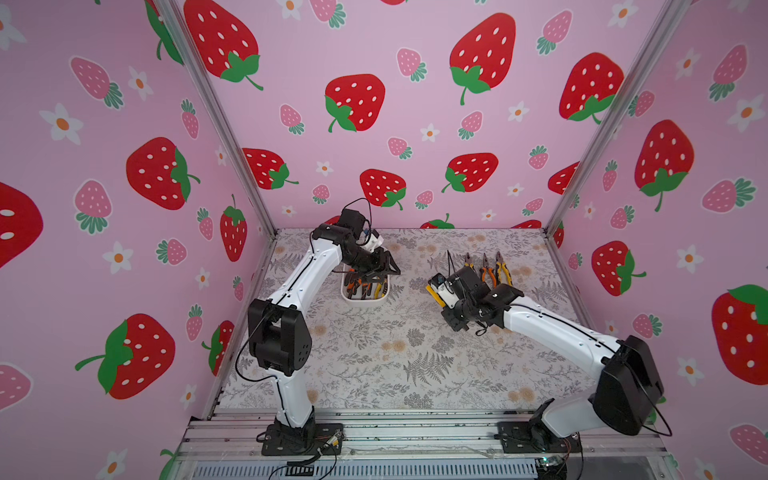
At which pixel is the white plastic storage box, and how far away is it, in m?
(351, 302), 0.972 m
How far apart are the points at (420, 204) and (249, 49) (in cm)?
71.7
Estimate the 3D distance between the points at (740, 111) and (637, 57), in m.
0.330
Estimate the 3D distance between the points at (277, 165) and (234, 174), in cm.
14.7
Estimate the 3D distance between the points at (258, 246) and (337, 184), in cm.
42.7
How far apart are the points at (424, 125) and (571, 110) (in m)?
0.446
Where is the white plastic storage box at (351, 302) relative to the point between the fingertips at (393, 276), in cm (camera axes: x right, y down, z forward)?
-14.0, 9.5, 13.0
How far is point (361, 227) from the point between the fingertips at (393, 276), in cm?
18.2
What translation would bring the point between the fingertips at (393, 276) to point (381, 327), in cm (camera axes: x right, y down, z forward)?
-4.0, 17.5, 11.5
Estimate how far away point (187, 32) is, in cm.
73.0
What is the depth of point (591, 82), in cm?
83.9
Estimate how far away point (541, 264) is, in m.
1.128
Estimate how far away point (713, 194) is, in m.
0.619
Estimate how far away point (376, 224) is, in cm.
124.7
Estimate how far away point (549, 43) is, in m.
0.770
